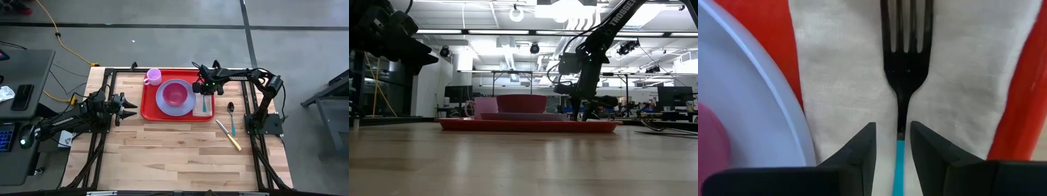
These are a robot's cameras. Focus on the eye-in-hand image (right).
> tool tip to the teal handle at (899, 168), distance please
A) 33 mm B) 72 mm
A)
